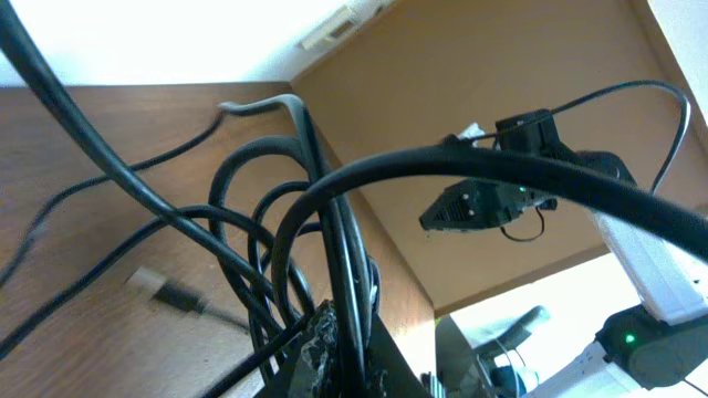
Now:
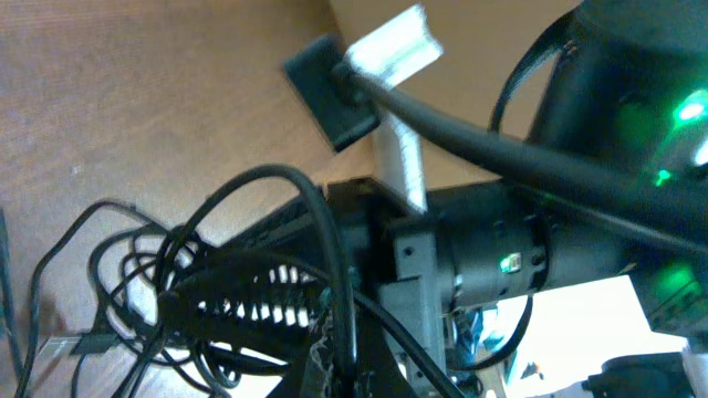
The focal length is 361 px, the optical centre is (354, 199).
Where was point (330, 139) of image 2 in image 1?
moved
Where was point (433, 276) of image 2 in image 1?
moved
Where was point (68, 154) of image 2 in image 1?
[206, 257]
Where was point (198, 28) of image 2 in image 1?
[251, 169]
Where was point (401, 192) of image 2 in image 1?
moved
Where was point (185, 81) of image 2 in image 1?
[251, 203]
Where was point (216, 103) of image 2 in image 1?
[270, 215]
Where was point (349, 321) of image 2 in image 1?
on the gripper
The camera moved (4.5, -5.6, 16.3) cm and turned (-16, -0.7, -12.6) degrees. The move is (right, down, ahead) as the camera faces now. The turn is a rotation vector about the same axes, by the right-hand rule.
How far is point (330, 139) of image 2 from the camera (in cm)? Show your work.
Same point in image 1: it moved, so can't triangulate
Depth by eye ≈ 13.4 cm
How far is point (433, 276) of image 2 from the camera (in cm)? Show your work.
Same point in image 1: it moved, so can't triangulate
Depth by eye ≈ 12.4 cm
